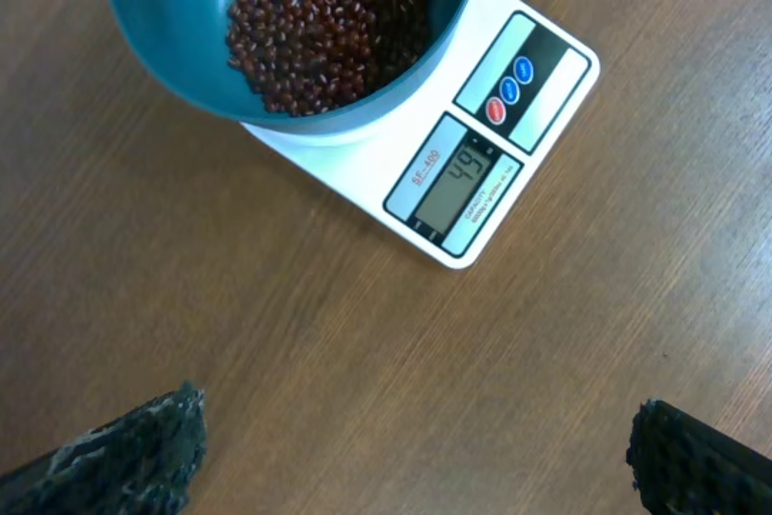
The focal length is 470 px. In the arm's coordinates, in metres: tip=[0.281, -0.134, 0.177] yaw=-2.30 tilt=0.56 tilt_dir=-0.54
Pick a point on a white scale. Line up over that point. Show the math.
White scale: pixel (435, 166)
Going straight down, the gripper lands at: (459, 343)
Error right in the image ≈ -0.014 m
Error up in the image ≈ 0.103 m
Image right, in the arm's axes = (cos(yaw), sin(yaw)) = (cos(-2.30), sin(-2.30)) = (-0.666, -0.746)
Image up, in the arm's axes = (-sin(yaw), cos(yaw)) = (0.746, -0.666)
Move = error right × image right + error up × image up = -0.014 × (-0.666, -0.746) + 0.103 × (0.746, -0.666) = (0.086, -0.058) m
New position = tip + move = (0.281, -0.134) + (0.086, -0.058) = (0.367, -0.192) m
Distance to move = √(0.086² + (-0.058)²) = 0.104 m
Lined up already (within 0.02 m)? 0.104 ≥ 0.02, so no
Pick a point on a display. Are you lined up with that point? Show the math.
Display: pixel (448, 195)
Going straight down, the gripper lands at: (459, 343)
Error right in the image ≈ -0.006 m
Error up in the image ≈ 0.087 m
Image right, in the arm's axes = (cos(yaw), sin(yaw)) = (cos(-2.30), sin(-2.30)) = (-0.666, -0.746)
Image up, in the arm's axes = (-sin(yaw), cos(yaw)) = (0.746, -0.666)
Move = error right × image right + error up × image up = -0.006 × (-0.666, -0.746) + 0.087 × (0.746, -0.666) = (0.069, -0.053) m
New position = tip + move = (0.281, -0.134) + (0.069, -0.053) = (0.350, -0.187) m
Distance to move = √(0.069² + (-0.053)²) = 0.087 m
Lined up (within 0.02 m)? 0.087 ≥ 0.02, so no
